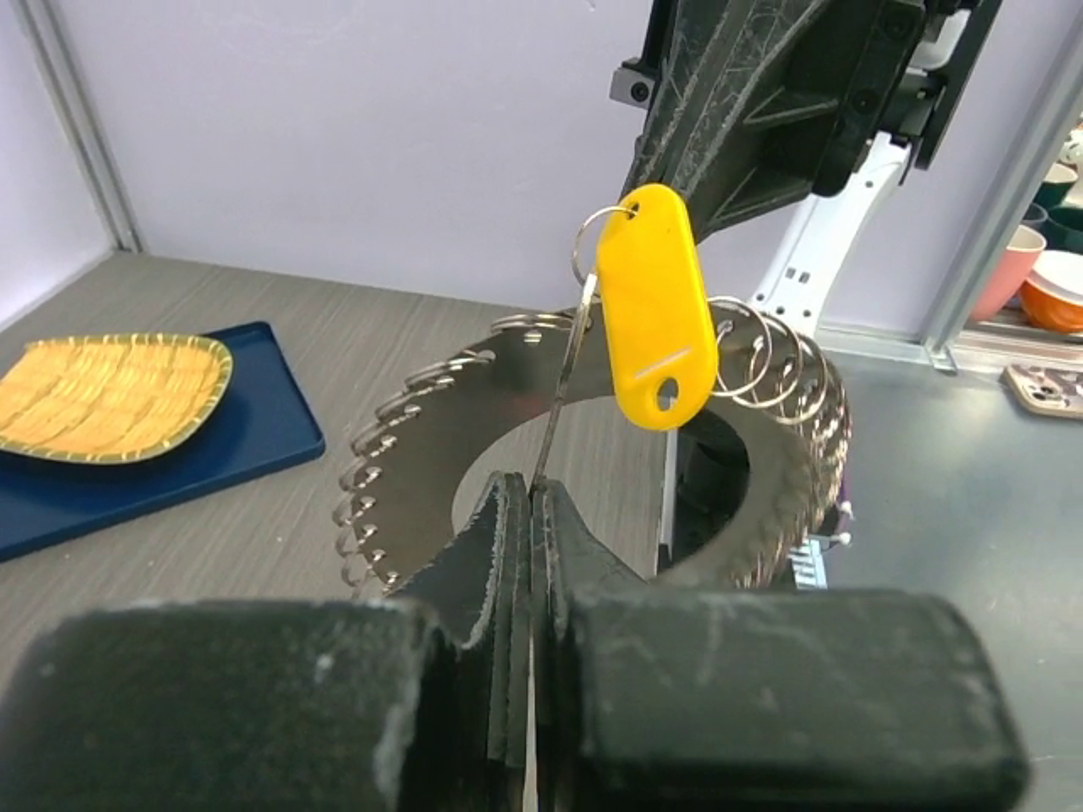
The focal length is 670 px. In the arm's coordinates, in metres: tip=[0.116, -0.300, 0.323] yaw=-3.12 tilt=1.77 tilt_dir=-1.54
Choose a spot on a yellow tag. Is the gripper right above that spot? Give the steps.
Yellow tag: pixel (650, 308)
Going straight down, the gripper lands: below the image
Offset right in the image ≈ 0.021 m
Offset up in the image ≈ 0.002 m
Image right, in the arm's axes = (cos(yaw), sin(yaw)) = (cos(-3.12), sin(-3.12)) = (-1.000, -0.022)
Image up, in the arm's axes = (-sin(yaw), cos(yaw)) = (0.022, -1.000)
Move = offset right · image right + offset up · image up = 0.021 · (-1.000, -0.022) + 0.002 · (0.022, -1.000) = (-0.021, -0.002) m
New position = tip + move = (0.116, -0.300) + (-0.021, -0.002) = (0.095, -0.302) m
Length of the move = √((-0.021)² + (-0.002)²) = 0.021 m
Lined up (within 0.02 m)? 0.021 ≥ 0.02, so no
